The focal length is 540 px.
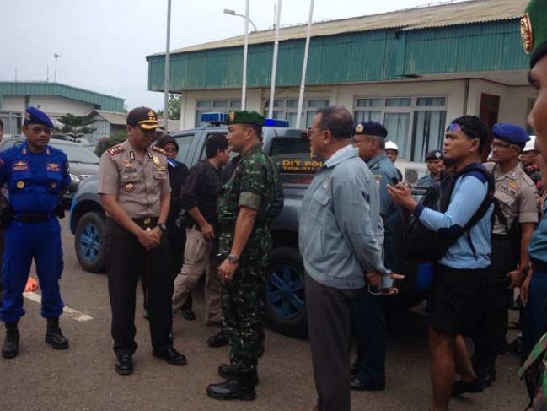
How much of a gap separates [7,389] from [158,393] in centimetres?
100

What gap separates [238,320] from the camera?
3.76 metres

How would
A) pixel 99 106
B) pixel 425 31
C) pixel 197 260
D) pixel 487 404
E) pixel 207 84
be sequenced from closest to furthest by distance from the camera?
pixel 487 404 → pixel 197 260 → pixel 425 31 → pixel 207 84 → pixel 99 106

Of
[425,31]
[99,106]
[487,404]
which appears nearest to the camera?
[487,404]

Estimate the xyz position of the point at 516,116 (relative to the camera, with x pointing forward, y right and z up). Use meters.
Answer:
(12.97, 5.77, 2.10)

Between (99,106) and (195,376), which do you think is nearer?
(195,376)

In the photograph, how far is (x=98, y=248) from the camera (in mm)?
6647

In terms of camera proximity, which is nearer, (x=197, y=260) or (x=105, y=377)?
(x=105, y=377)

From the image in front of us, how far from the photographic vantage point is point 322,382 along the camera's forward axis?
2.95m

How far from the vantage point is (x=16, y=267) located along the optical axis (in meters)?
4.27

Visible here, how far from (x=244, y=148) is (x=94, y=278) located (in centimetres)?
356

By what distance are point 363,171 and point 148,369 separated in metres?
2.30

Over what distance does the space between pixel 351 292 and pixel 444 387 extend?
3.13ft

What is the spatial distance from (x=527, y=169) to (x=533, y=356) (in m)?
5.06

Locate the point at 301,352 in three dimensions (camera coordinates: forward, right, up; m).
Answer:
(4.57, 0.23, -1.23)

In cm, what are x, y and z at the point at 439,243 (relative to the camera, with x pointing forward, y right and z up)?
(316, 96, -22)

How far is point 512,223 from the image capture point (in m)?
4.14

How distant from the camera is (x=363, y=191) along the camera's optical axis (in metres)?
2.90

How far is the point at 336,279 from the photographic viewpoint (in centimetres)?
291

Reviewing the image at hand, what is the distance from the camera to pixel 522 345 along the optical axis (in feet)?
10.3

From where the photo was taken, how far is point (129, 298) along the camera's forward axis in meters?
4.05

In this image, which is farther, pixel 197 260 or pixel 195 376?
pixel 197 260

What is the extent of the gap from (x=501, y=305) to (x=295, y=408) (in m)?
1.60
